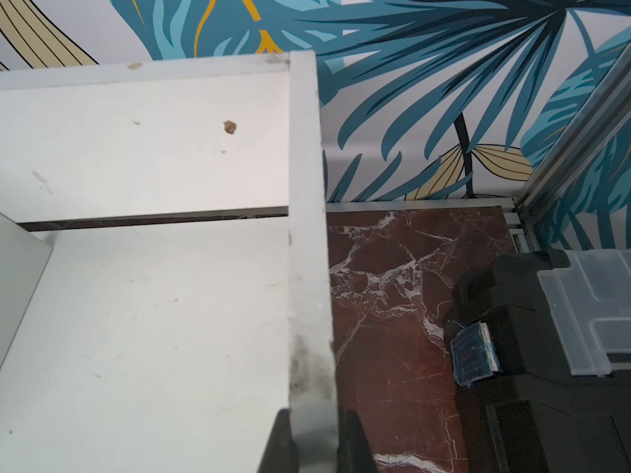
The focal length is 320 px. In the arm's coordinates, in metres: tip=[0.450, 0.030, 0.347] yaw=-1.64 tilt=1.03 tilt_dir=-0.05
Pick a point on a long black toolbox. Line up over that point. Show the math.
Long black toolbox: pixel (614, 408)
Spot straight below the gripper: (322, 427)
Gap right in the picture ≈ 0.203 m
Gap up in the picture ≈ 0.025 m
Picture right, in the arm's axes = (cos(yaw), sin(yaw)) = (cos(-1.64), sin(-1.64)) = (-0.069, -0.998)
Picture up, in the arm's axes = (-sin(yaw), cos(yaw)) = (0.998, -0.069)
Move = gap right × picture right + gap up × picture up = 0.203 × (-0.069, -0.998) + 0.025 × (0.998, -0.069) = (0.011, -0.204) m
New position = tip + move = (0.450, 0.030) + (0.011, -0.204) = (0.461, -0.174) m
Distance to move = √(0.011² + (-0.204)²) = 0.204 m
Lined up before the move (within 0.02 m)? 0.204 ≥ 0.02, so no
